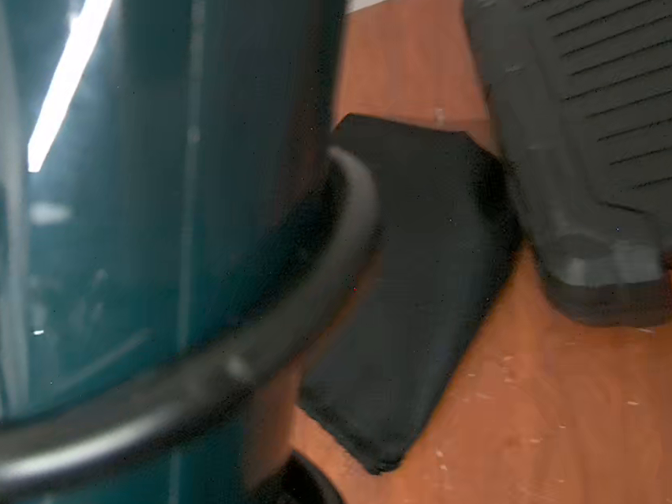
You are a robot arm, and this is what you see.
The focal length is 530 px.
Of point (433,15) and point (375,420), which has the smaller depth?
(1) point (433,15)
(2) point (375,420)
(2)
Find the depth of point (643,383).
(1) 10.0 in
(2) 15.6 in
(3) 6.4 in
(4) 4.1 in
(2)
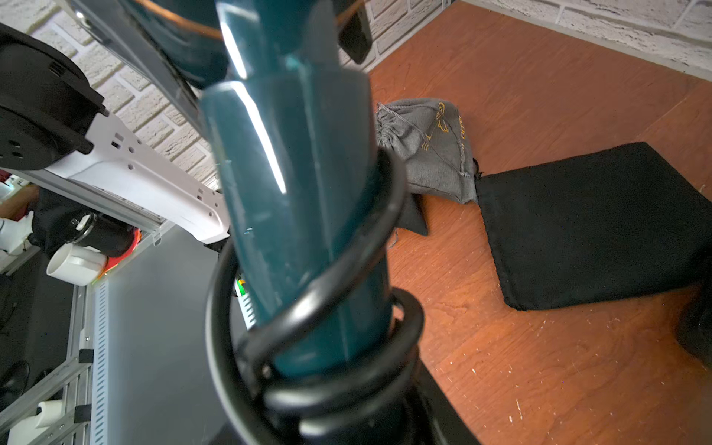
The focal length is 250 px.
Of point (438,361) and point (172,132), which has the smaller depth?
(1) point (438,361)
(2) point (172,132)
(1)
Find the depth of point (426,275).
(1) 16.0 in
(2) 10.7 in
(1)
